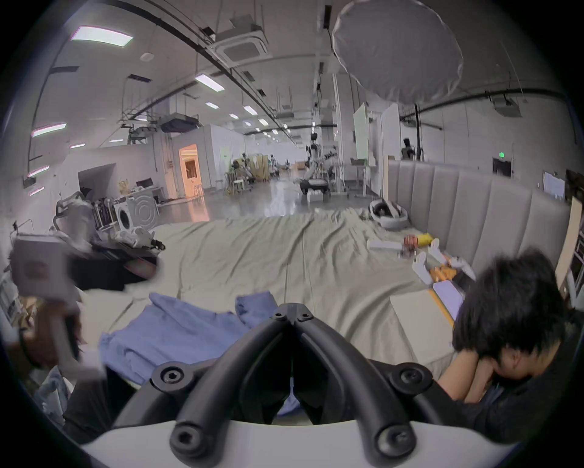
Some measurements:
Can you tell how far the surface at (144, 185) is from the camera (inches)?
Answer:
210.5 in
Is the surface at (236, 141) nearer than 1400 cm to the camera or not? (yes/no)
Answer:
yes
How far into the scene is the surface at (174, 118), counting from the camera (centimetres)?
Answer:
451.6 cm
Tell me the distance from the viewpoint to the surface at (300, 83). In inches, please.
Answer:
231.8 in
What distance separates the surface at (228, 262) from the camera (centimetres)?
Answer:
65.1 cm
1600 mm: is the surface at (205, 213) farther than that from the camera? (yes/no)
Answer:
yes
